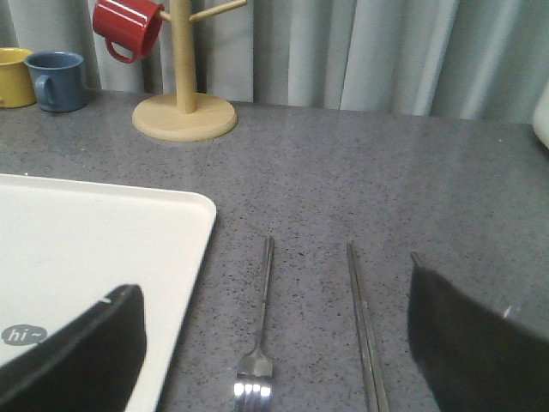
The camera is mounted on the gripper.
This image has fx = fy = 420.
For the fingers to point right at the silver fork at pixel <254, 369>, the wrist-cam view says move down.
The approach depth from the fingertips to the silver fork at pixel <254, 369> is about 139mm.
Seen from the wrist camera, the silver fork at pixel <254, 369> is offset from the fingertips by 16mm left.
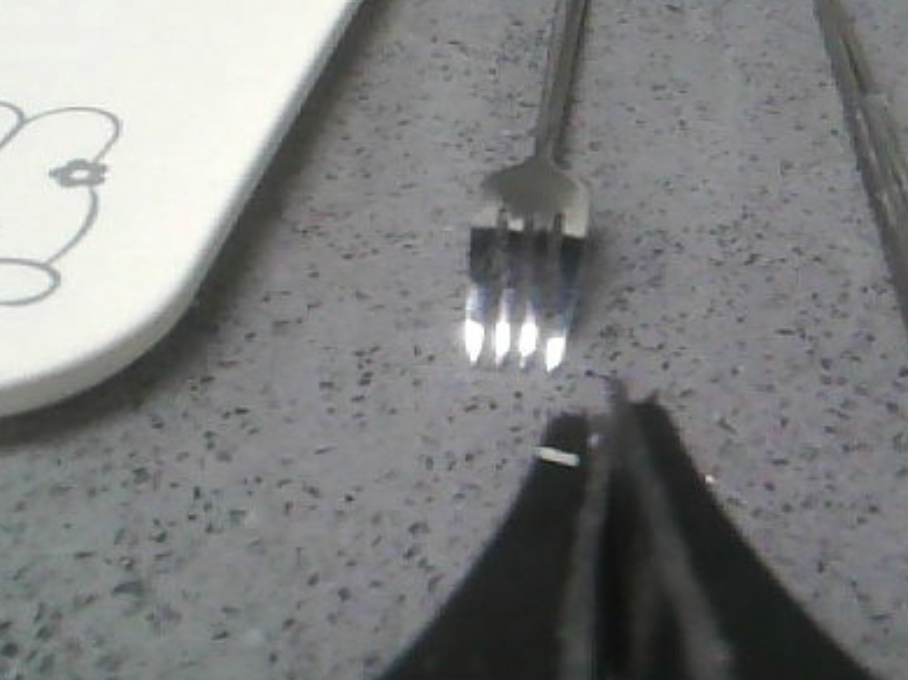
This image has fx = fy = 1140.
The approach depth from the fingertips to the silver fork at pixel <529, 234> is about 110mm.
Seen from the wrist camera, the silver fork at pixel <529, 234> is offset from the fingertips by 16mm left.
